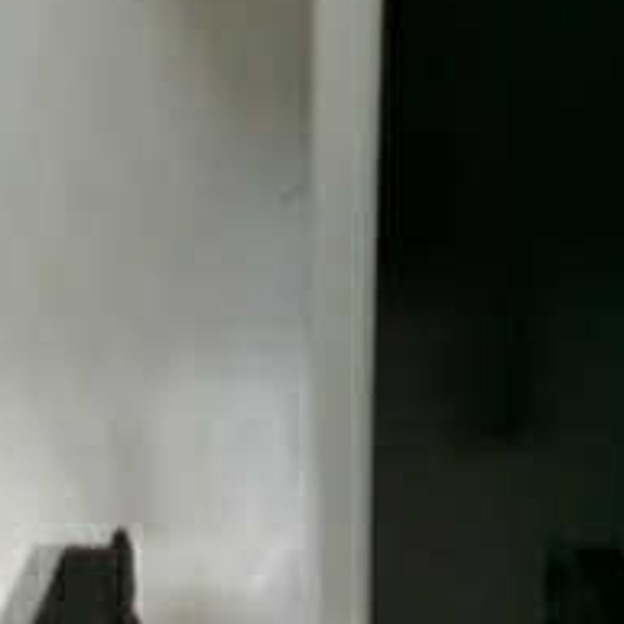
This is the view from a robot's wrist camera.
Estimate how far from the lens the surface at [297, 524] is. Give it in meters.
about 0.097 meters
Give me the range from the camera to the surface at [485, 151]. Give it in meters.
about 0.080 meters
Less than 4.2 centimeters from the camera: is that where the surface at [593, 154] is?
nope
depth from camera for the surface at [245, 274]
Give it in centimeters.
about 8.9 centimeters
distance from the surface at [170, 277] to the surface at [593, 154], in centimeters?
about 6.9 centimeters
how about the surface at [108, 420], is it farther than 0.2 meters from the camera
nope
